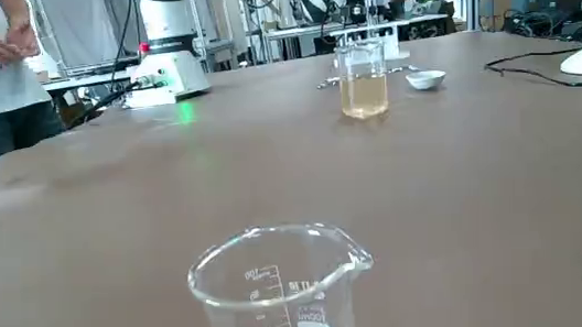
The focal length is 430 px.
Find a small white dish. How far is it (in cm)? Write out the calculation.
Pixel: (423, 80)
Edges: (407, 80), (442, 80)
Size in the image = 442 - 407 = 35 px
Real size ~ 6.0 cm
Depth = focal length * real size / size in the image = 430 * 6.0 / 35 = 73.7 cm
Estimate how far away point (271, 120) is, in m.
0.716
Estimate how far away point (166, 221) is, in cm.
38.3
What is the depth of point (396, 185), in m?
0.386
